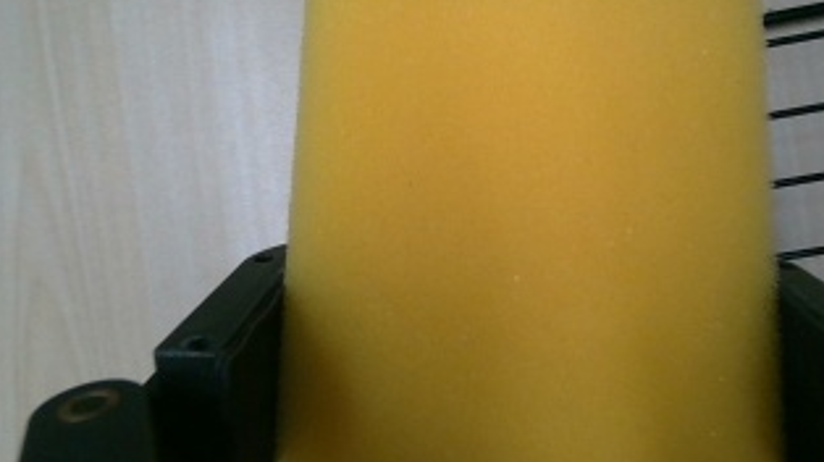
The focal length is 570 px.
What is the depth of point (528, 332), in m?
0.067
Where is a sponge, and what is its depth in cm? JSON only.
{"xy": [531, 245], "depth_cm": 6.7}
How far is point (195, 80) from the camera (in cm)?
19.3
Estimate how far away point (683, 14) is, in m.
0.070
